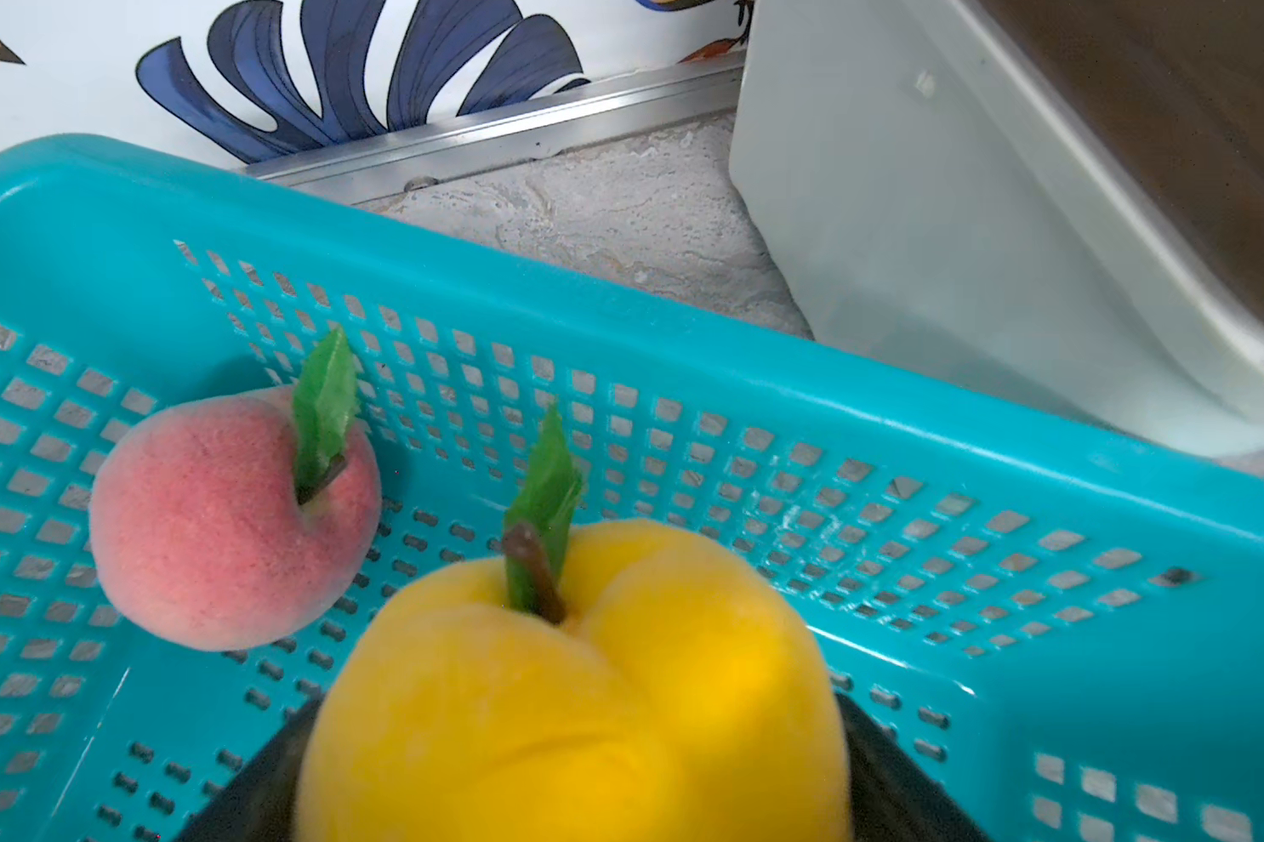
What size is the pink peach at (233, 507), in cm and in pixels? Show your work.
Actual size: about 6.6 cm
Edge pixels: (216, 397), (256, 645)
Apparent size = sqrt((256 - 216)^2 + (645 - 397)^2) = 251 px
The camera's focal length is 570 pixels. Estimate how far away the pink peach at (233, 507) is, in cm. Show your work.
Distance from the camera = focal length * actual size / apparent size = 570 * 6.6 / 251 = 15.0 cm
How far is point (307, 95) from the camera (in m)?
0.277
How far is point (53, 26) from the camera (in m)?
0.229
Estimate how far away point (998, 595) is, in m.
0.141
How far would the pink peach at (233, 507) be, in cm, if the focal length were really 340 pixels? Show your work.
Distance from the camera = focal length * actual size / apparent size = 340 * 6.6 / 251 = 8.9 cm
